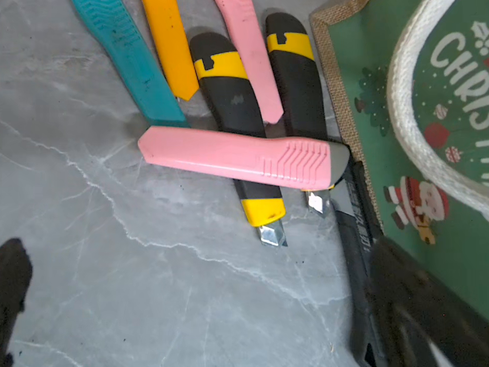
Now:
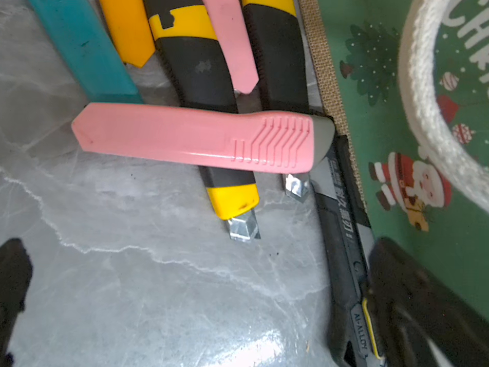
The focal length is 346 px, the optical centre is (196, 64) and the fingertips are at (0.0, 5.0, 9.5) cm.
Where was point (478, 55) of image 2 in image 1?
[460, 89]
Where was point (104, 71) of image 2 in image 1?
[160, 103]
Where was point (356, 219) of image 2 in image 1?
[372, 235]
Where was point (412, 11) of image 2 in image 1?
[394, 53]
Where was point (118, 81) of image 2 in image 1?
[171, 111]
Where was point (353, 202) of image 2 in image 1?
[369, 219]
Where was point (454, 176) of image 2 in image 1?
[438, 180]
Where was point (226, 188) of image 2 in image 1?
[257, 200]
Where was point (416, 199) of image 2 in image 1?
[424, 216]
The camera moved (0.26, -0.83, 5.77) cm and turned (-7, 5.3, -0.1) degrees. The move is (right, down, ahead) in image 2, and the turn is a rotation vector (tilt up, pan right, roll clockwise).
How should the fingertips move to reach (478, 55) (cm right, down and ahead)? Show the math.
In image 1: (460, 89)
Lens distortion: small
With the camera's turn undone = (460, 89) rotated by (7, -5.3, 0.1) degrees = (412, 47)
Parallax in x = 412 − 478 = -66 px
Pixels from centre = 412 − 196 = 216 px
Depth = (focal length × move right − pixels from centre × move ahead) / parallax = (346 × 0.26 − 216 × 5.77) / (-66) = (89.96 − 1246.32) / (-66) = -1156.36 / (-66) = 17.5 cm
Right of the camera = (x − centre x) × depth / focal length = (478 − 196) × 17.5 / 346 = 14.3 cm
Down from the camera = (y − centre y) × depth / focal length = (55 − 64) × 17.5 / 346 = -0.5 cm
From the fingertips = (right, down, depth) − fingertips = (14.3, -0.5, 17.5) − (0.0, 5.0, 9.5) = (14.3, -5.5, 8.0) cm
Between the fingers? no
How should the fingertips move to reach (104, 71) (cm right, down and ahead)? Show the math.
In image 1: (160, 103)
Lens distortion: small
With the camera's turn undone = (160, 103) rotated by (7, -5.3, 0.1) degrees = (128, 61)
Parallax in x = 128 − 104 = 24 px
Pixels from centre = 128 − 196 = -68 px
Depth = (focal length × move right − pixels from centre × move ahead) / parallax = (346 × 0.26 − (-68) × 5.77) / 24 = (89.96 − (-392.36)) / 24 = 482.32 / 24 = 20.1 cm
Right of the camera = (x − centre x) × depth / focal length = (104 − 196) × 20.1 / 346 = -5.3 cm
Down from the camera = (y − centre y) × depth / focal length = (71 − 64) × 20.1 / 346 = 0.4 cm
From the fingertips = (right, down, depth) − fingertips = (-5.3, 0.4, 20.1) − (0.0, 5.0, 9.5) = (-5.3, -4.6, 10.6) cm
Between the fingers? no
